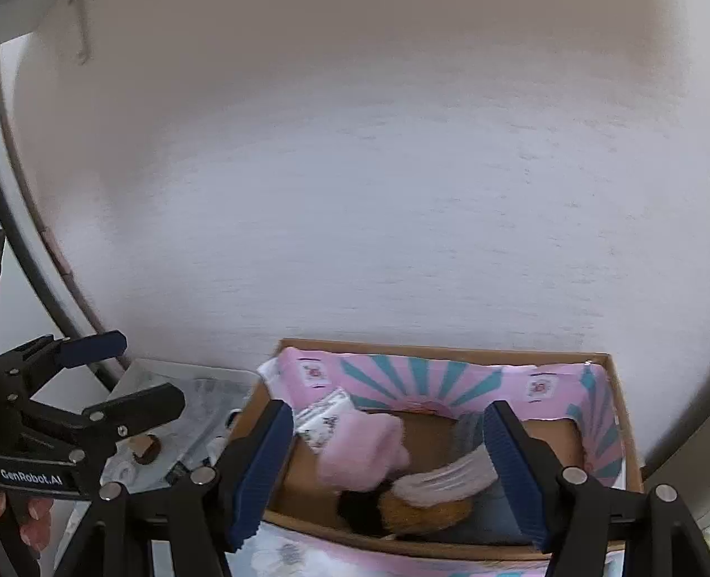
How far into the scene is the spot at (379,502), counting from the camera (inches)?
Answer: Depth: 10 inches.
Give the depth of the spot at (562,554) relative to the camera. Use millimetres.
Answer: It's roughly 41 millimetres from the lens.
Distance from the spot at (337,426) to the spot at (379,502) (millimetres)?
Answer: The distance is about 81 millimetres.
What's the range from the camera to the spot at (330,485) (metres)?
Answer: That's 0.28 metres.
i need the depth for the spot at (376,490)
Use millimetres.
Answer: Approximately 260 millimetres.
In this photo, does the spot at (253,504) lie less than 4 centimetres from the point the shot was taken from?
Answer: no
